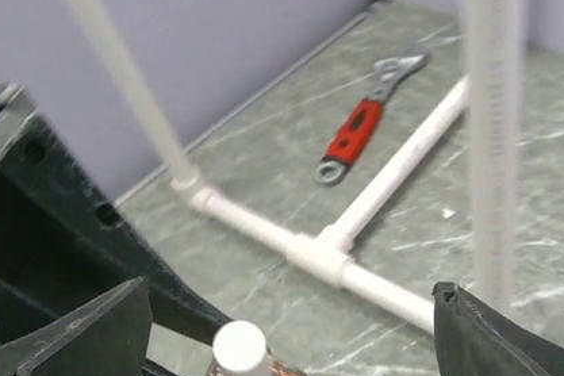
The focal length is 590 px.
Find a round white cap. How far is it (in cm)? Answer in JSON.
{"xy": [241, 342], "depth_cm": 18.1}
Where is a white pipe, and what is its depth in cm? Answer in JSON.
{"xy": [340, 233], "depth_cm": 58.1}
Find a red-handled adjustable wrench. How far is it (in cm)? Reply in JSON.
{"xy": [396, 68], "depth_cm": 74.9}
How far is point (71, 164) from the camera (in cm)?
18.6
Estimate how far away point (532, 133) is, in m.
0.640
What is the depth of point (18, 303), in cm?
17.5
